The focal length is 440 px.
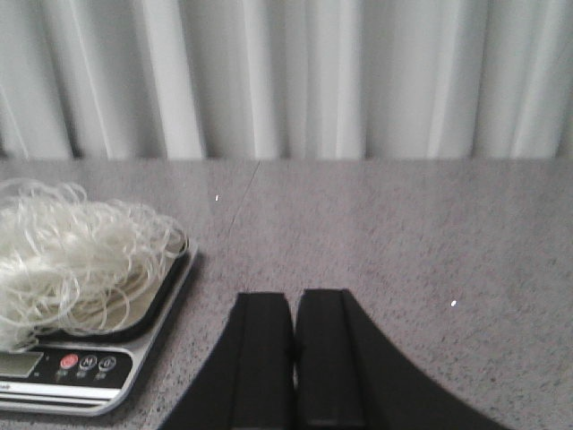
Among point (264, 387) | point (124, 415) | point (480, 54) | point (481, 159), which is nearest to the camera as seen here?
point (264, 387)

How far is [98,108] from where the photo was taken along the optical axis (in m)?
0.704

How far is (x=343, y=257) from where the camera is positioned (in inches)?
18.26

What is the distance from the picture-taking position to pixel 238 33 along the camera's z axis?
653 mm

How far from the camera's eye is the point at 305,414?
0.231 ft

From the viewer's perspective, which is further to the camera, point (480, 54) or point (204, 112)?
point (204, 112)

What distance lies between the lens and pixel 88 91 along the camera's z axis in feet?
2.347

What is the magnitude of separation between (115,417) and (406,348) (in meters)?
0.219

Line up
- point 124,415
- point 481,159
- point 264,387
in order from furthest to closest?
point 481,159, point 124,415, point 264,387

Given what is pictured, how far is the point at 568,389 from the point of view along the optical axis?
0.313 m

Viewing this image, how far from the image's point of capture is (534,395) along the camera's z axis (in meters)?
0.309

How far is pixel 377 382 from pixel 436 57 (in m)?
0.644

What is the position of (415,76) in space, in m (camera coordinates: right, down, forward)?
(0.193, -0.188, 0.650)

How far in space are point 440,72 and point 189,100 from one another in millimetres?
376

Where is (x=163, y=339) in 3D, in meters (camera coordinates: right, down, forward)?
(-0.100, 0.113, 0.369)

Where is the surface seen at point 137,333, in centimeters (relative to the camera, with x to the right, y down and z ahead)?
(-11.4, 10.0, 34.4)

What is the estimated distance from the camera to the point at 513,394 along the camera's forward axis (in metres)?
0.311

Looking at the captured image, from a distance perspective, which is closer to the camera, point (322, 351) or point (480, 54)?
point (322, 351)

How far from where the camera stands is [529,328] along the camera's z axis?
366 millimetres

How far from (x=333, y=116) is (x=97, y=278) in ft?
1.483

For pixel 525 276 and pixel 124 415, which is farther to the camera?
pixel 525 276

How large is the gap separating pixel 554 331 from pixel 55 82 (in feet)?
2.447

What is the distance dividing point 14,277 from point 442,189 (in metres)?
0.495
